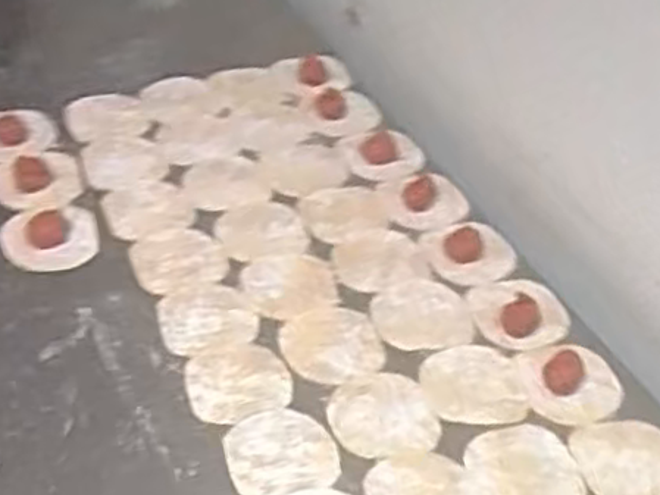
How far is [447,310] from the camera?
83.4 cm

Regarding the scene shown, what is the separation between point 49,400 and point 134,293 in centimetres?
13.3

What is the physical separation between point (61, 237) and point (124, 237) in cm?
5.4

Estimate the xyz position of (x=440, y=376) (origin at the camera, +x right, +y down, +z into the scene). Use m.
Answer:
(0.086, 0.102, 0.774)

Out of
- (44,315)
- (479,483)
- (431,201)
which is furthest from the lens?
(431,201)

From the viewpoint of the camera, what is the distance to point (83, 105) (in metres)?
1.02

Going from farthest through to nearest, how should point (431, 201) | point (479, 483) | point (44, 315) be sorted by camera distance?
point (431, 201) > point (44, 315) > point (479, 483)

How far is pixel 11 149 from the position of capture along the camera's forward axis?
0.95 meters

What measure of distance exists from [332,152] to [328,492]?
41.3cm

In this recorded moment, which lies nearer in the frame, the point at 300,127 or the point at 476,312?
the point at 476,312

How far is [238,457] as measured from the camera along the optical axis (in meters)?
0.70

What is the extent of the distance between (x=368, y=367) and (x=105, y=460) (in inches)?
8.65

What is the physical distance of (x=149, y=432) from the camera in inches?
28.10

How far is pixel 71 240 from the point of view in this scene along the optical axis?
860 millimetres

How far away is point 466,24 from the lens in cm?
101.3

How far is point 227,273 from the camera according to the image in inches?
33.38

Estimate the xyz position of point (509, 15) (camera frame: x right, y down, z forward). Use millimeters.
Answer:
(171, -221, 965)

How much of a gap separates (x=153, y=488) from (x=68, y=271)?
24.2cm

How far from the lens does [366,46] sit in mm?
1114

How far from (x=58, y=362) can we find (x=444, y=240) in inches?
13.98

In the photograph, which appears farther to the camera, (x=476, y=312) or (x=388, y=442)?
(x=476, y=312)

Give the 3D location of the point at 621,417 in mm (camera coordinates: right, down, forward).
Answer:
(223, 131, 757)

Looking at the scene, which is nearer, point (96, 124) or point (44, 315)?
point (44, 315)
